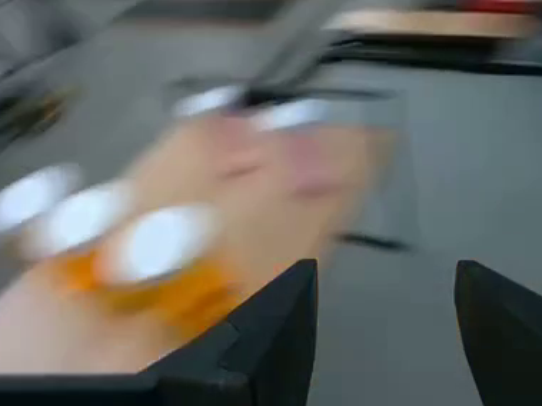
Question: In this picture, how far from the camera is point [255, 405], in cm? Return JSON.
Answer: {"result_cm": 6.0}

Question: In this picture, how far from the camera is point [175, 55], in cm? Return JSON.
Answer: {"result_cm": 284.9}

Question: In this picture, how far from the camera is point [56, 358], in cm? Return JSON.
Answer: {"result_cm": 28.8}

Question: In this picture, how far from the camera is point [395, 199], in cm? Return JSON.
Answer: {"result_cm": 48.2}

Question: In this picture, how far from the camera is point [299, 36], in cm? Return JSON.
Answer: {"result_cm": 258.8}

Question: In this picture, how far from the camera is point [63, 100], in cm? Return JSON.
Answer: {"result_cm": 280.9}

